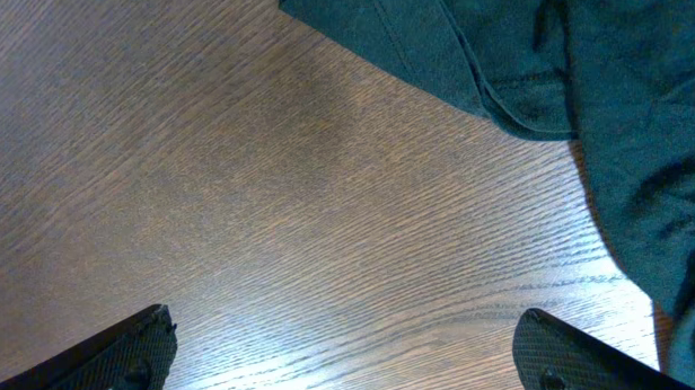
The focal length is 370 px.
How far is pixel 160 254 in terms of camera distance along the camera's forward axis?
232 millimetres

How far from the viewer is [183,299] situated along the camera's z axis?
0.780 feet

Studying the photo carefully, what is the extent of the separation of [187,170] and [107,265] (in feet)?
0.326

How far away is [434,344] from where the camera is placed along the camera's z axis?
0.205 meters

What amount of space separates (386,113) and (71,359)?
0.490 feet

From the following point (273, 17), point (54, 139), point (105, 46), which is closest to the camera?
point (273, 17)

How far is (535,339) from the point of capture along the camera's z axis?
8.6cm

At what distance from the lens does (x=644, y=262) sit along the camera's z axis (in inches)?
6.50

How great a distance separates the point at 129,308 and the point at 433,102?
0.241 m

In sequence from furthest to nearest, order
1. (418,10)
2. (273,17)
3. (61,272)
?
(61,272) → (273,17) → (418,10)

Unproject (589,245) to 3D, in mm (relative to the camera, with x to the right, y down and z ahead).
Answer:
(114, 24, 173)

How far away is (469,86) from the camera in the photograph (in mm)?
161

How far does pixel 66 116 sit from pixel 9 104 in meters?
0.044

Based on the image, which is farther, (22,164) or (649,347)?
(22,164)

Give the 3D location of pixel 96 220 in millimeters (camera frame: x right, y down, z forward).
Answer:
(-165, 17, 238)

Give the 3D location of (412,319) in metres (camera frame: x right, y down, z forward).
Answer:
(0.036, 0.069, 0.204)

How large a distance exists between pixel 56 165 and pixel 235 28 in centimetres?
15.5

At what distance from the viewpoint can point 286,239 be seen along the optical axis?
0.209m

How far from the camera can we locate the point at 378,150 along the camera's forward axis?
0.183 metres

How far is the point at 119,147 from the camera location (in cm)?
21.9

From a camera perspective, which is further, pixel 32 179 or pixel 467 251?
pixel 32 179

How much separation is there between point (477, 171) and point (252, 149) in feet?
0.386
